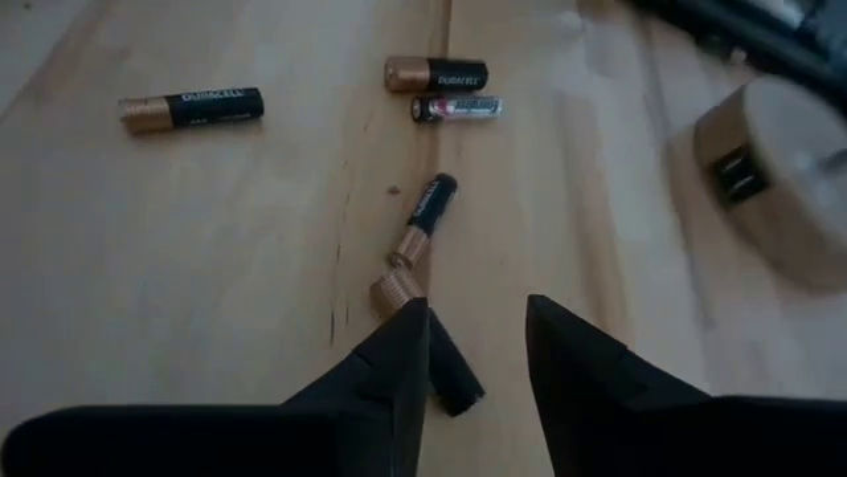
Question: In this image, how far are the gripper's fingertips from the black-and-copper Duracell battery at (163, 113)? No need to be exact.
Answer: About 12 cm from the black-and-copper Duracell battery at (163, 113).

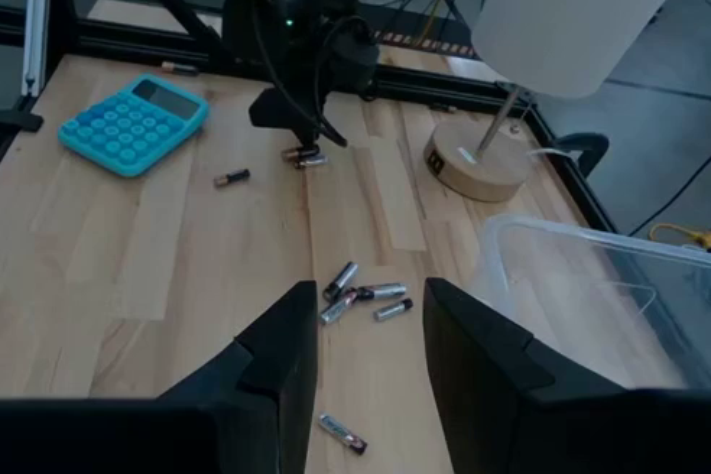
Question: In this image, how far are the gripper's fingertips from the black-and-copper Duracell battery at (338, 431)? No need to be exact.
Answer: About 31 cm from the black-and-copper Duracell battery at (338, 431).

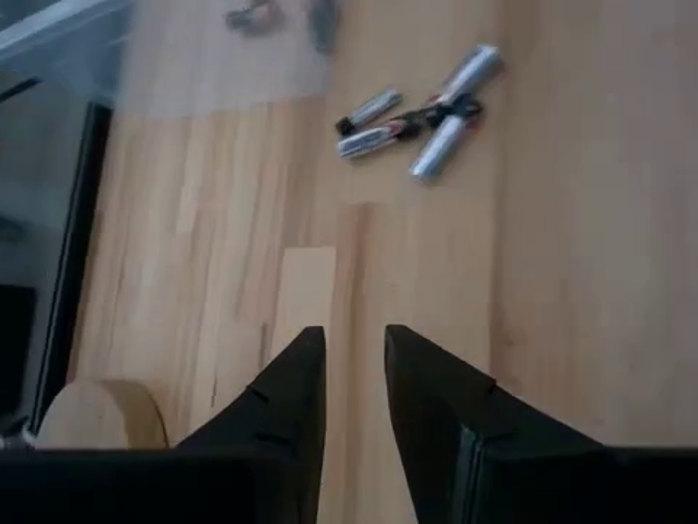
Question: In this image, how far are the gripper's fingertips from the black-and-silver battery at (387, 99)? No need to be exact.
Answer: About 21 cm from the black-and-silver battery at (387, 99).

